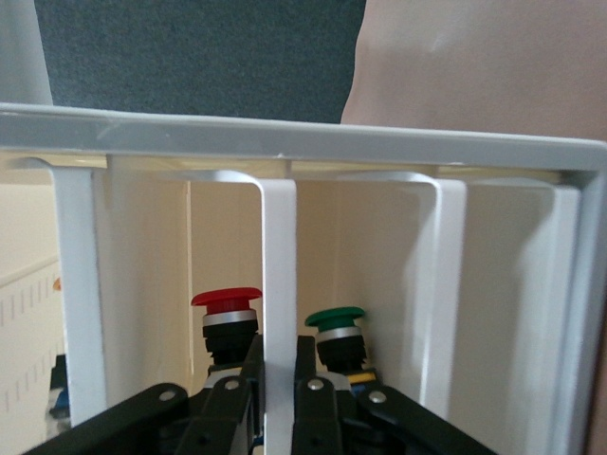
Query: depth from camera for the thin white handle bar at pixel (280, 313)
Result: 135 millimeters
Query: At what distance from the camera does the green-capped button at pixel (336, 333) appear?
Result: 216 millimeters
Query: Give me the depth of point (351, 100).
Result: 533 millimeters
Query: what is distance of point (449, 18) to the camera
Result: 299 millimeters
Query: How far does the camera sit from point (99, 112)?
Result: 116 millimeters
